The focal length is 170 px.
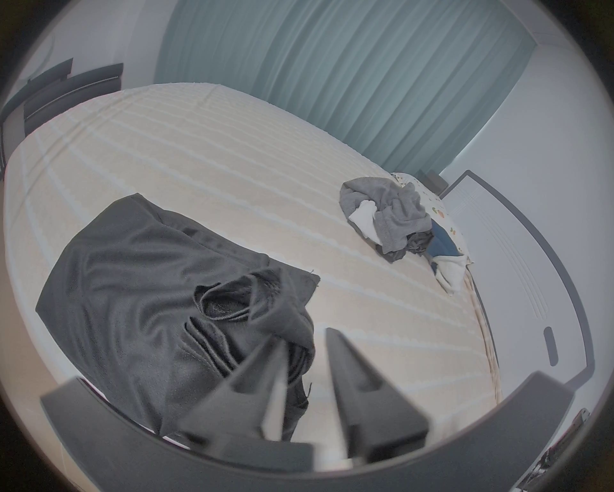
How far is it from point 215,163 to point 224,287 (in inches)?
10.86

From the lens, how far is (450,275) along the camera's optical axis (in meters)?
0.405

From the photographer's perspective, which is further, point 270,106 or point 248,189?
point 270,106

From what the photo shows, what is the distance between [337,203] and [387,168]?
1326 millimetres

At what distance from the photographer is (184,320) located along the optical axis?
11.8 cm

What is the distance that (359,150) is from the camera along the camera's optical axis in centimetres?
130.2

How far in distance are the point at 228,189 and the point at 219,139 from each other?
0.215 metres

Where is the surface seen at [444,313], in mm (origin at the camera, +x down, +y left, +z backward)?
(186, -383, -356)

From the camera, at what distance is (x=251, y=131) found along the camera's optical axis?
1.523 ft

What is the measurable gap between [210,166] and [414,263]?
561mm

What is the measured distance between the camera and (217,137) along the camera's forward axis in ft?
1.153

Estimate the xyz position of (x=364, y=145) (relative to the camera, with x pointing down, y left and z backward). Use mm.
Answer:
(-867, -509, -1262)

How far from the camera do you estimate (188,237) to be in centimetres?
15.4

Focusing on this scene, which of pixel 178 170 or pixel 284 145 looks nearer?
pixel 178 170

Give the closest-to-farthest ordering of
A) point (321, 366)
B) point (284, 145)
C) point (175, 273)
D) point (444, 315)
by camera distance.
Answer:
1. point (175, 273)
2. point (321, 366)
3. point (444, 315)
4. point (284, 145)

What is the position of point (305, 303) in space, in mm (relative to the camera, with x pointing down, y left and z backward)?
(71, 1, -198)

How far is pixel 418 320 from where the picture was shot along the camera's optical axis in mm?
288

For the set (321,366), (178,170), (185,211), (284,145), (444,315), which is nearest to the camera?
(321,366)

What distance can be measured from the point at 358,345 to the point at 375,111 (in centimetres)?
155.3

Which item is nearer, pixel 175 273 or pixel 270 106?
pixel 175 273

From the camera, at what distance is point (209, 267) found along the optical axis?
153 mm

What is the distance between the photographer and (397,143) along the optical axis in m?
1.174

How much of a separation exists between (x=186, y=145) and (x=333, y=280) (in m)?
0.411
